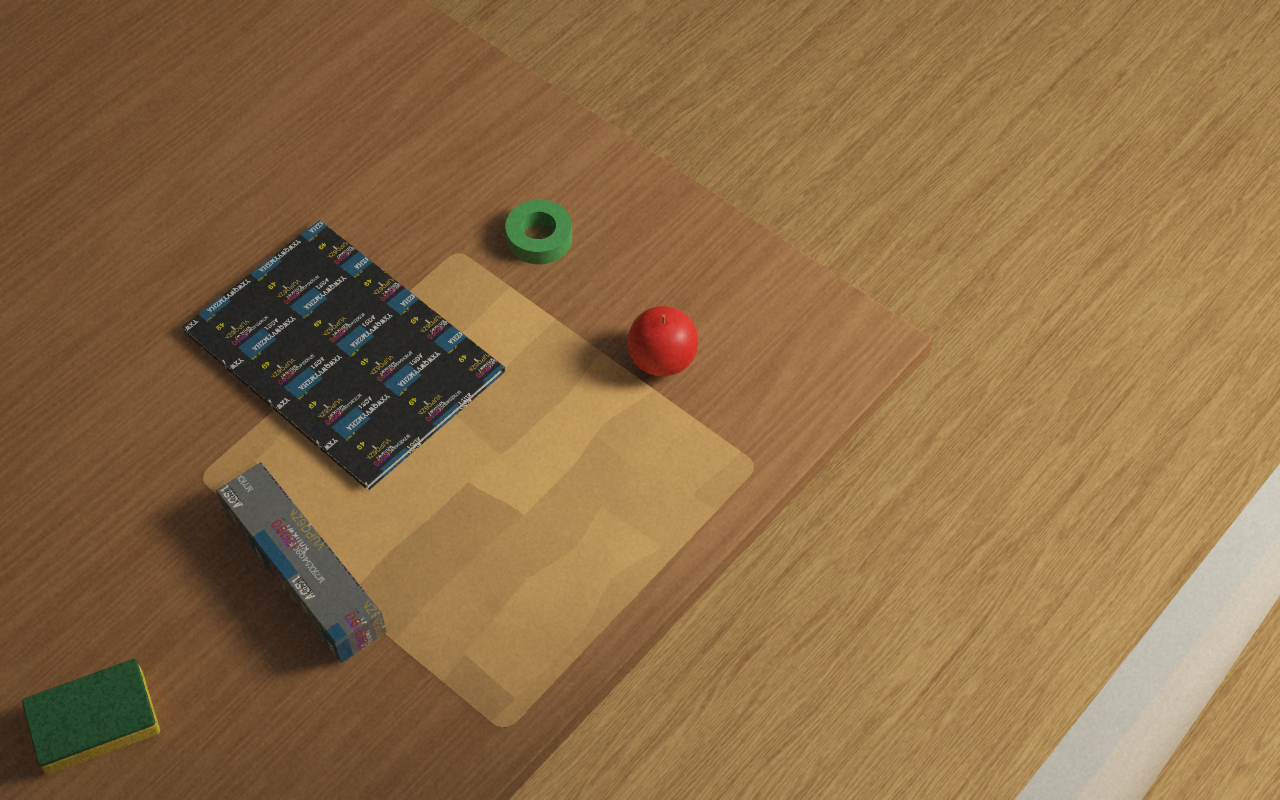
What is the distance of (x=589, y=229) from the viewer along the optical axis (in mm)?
1696

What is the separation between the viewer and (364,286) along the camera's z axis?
1.646 meters

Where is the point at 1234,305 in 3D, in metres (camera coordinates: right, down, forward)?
(0.878, -0.140, 2.695)

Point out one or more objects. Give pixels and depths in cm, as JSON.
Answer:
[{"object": "book", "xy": [344, 353], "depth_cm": 160.7}, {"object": "box", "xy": [302, 562], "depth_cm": 146.3}]

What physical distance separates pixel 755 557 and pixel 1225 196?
3.194 feet

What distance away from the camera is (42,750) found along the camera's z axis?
54.77 inches

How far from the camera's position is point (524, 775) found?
142.2 cm

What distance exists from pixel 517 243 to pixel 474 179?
0.103 meters

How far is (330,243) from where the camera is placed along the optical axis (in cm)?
167.2

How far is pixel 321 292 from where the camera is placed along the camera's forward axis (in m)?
1.643

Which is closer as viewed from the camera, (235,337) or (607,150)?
(235,337)

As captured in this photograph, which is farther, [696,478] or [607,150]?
[607,150]

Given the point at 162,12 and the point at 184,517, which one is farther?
the point at 162,12

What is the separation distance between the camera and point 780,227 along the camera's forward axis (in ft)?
9.077

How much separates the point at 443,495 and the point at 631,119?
1.446 metres

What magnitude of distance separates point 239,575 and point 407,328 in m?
0.270

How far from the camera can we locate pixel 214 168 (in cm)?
173.2

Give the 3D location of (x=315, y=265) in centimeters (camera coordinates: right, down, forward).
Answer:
(-29.5, -12.2, 165.9)
